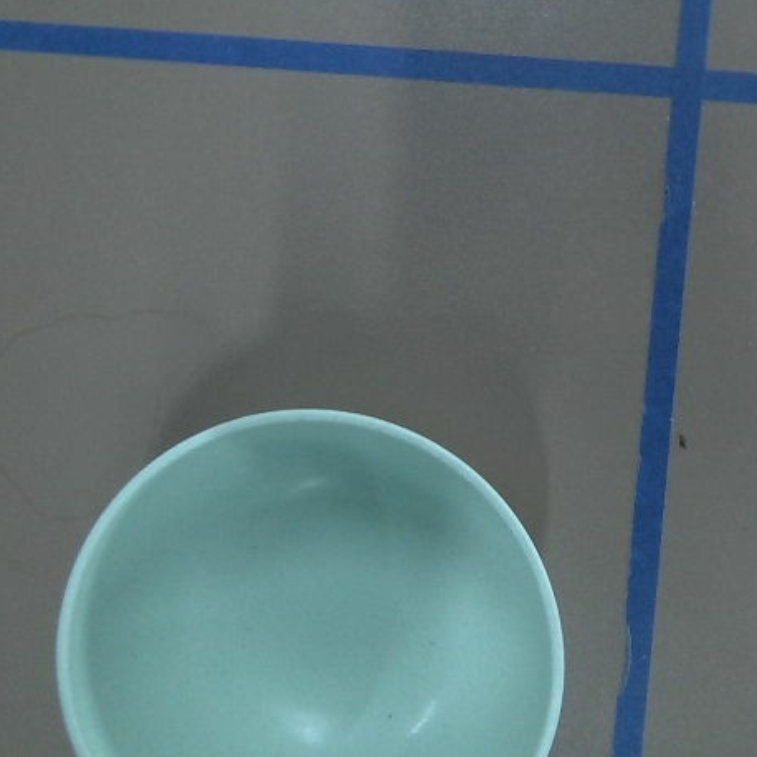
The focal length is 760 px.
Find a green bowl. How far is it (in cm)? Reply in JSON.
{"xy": [309, 584], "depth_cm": 25.2}
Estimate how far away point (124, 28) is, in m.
0.26
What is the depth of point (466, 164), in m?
0.25
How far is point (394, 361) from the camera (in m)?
0.26
